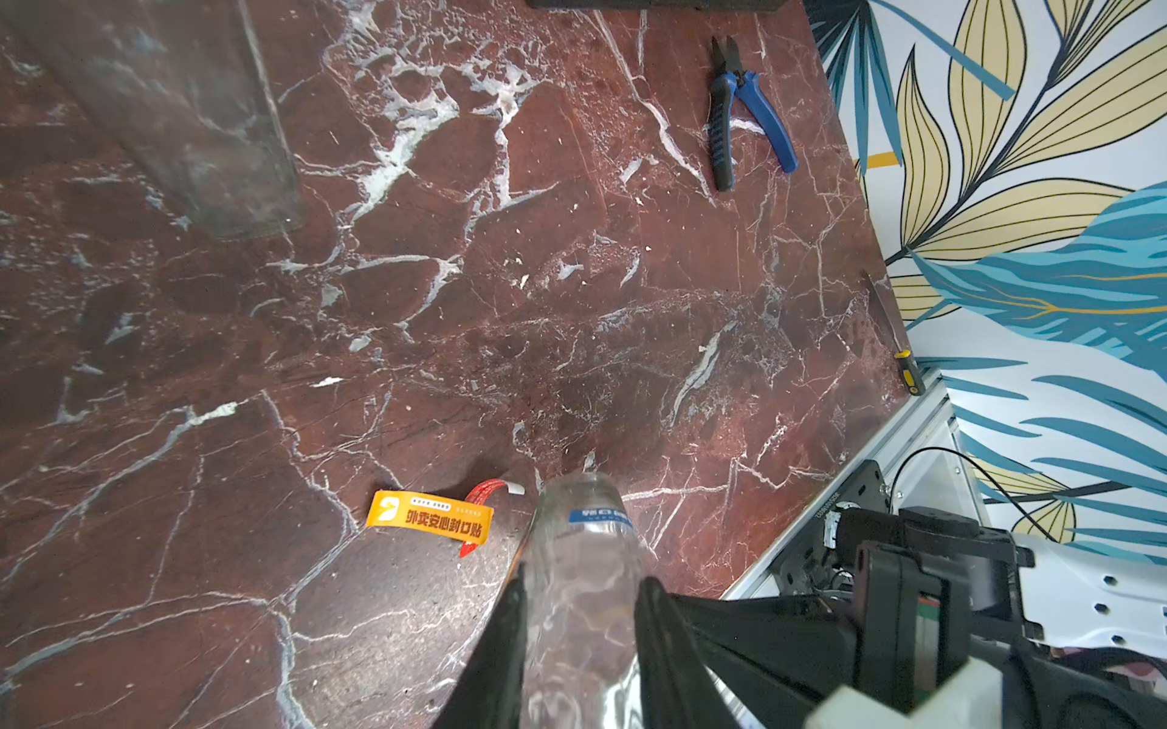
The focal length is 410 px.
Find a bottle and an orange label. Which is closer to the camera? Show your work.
Bottle: pixel (593, 568), depth: about 9.6 cm
Orange label: pixel (423, 512), depth: about 26.1 cm
Compare the depths: 9.6 < 26.1
Closer: bottle
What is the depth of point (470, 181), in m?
0.297
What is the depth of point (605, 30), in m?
0.366
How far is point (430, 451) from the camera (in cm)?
27.0
